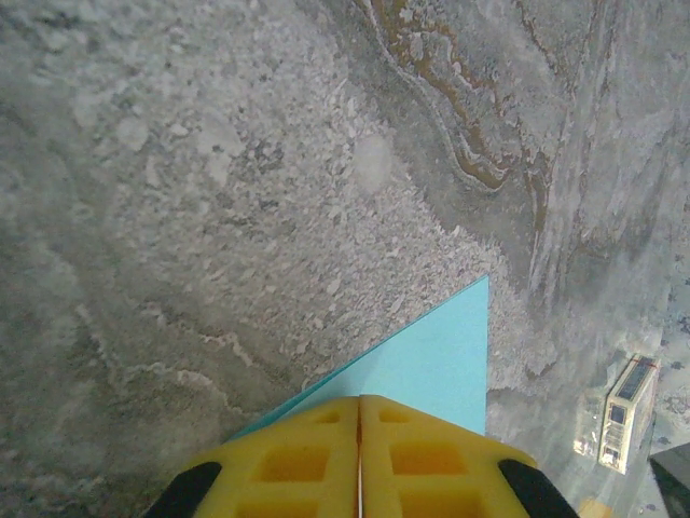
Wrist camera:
I want to know how far pixel column 54, row 326 is from the camera. Answer in centimeters. A rough figure will do.
=> Estimated at 5 cm.
I want to know how far pixel column 140, row 490 is from the camera. Answer in centimeters. A rough figure will do.
=> Estimated at 6 cm.
I want to know how far pixel column 249, row 131 is from the camera. Answer in centimeters. A rough figure will do.
=> Estimated at 7 cm.
I want to know how far pixel column 504, row 83 is from the camera. Answer in centimeters. A rough figure will do.
=> Estimated at 12 cm.
I want to know how far the sheet near column 431, row 367 is from the camera. Answer in centimeters. A rough figure will do.
=> Estimated at 12 cm.
I want to know how far pixel column 397, row 23 is from the camera. Answer in centimeters. A rough figure will do.
=> Estimated at 9 cm.
